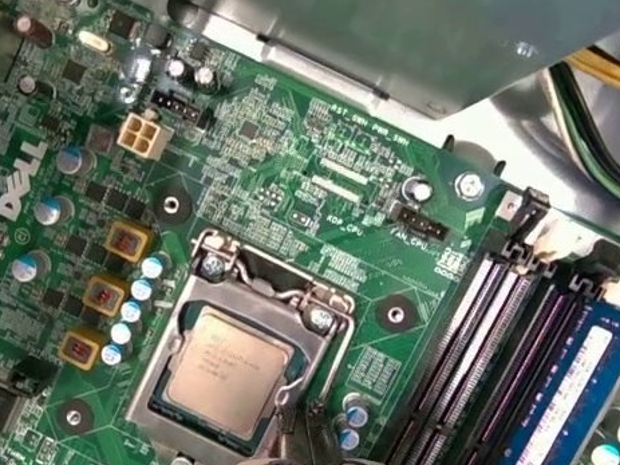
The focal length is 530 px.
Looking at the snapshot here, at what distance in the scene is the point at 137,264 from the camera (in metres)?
0.159

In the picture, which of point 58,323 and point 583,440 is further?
point 58,323

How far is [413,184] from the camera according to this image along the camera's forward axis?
0.496 feet

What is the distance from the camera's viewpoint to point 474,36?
0.094 m

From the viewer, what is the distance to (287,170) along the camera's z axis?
158 mm

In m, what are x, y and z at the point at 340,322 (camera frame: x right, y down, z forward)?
(0.009, 0.026, 0.157)

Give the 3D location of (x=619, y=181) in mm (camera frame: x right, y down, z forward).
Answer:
(87, -14, 155)

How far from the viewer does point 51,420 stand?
6.43 inches

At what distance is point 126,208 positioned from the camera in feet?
0.520

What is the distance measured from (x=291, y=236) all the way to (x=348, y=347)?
3.7 centimetres

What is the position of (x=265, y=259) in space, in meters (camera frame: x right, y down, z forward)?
(-0.014, 0.008, 0.160)

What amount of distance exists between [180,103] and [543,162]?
11.1cm

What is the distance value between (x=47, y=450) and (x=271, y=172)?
4.50 inches

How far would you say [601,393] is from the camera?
5.28 inches

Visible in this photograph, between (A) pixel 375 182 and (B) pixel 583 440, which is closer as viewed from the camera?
(B) pixel 583 440

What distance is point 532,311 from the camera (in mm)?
157

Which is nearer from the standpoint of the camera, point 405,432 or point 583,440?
point 583,440

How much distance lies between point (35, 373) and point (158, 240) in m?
0.055

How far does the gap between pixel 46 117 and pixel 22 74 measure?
0.015m

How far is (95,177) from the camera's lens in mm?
158

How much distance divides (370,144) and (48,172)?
0.099 metres
